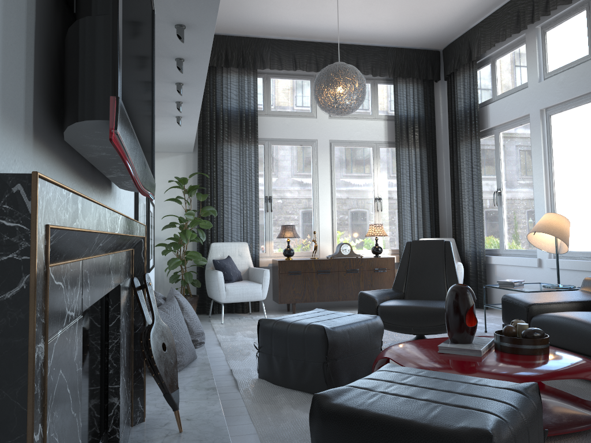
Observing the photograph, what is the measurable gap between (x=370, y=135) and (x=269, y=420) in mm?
4720

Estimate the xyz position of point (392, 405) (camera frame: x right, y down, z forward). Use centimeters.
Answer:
(28, 59, 148)

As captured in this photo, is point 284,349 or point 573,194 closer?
point 284,349

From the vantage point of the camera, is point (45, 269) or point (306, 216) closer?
point (45, 269)

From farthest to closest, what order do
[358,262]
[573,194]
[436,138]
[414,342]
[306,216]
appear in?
[436,138] > [306,216] > [358,262] > [573,194] > [414,342]

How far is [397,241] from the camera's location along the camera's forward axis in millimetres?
6595

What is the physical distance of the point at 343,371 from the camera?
282 centimetres

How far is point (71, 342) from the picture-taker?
0.84 meters

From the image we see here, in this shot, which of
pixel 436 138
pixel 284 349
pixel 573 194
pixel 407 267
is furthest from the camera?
pixel 436 138

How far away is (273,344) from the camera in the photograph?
9.82 feet

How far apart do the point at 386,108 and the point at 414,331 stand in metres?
3.78

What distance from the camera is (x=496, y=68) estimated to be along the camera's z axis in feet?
19.2

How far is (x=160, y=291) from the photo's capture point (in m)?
5.87

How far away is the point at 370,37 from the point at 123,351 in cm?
549

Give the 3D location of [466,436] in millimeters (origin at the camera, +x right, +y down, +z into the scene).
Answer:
(427, 588, 1277)

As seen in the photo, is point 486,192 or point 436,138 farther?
point 436,138

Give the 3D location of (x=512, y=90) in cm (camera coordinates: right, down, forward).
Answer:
(235, -120, 556)

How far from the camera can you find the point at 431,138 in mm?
6701

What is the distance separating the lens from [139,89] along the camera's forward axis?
3.97 feet

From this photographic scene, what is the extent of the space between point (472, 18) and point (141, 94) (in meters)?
5.43

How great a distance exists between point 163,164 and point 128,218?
478 cm

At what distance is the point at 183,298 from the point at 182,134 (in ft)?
6.67

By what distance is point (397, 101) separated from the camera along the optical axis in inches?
259
